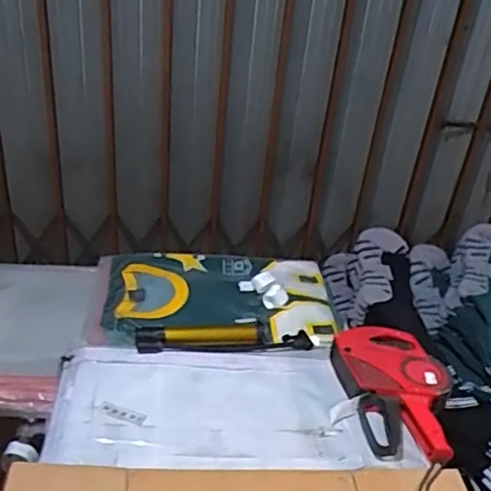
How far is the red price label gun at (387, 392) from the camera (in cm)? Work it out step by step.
Endpoints: (369, 326), (433, 464)
Actual size ≈ 20.1 cm
Size in pixels = √((433 - 369)² + (464 - 326)²) = 152 px
Focal length ≈ 630 px
Distance = focal length · actual size / size in pixels = 630 · 20.1 / 152 = 83.3 cm
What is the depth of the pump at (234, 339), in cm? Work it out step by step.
Endpoints: (134, 340), (307, 336)
Actual size ≈ 25.2 cm
Size in pixels = √((307 - 134)² + (340 - 336)²) = 173 px
Distance = focal length · actual size / size in pixels = 630 · 25.2 / 173 = 91.8 cm
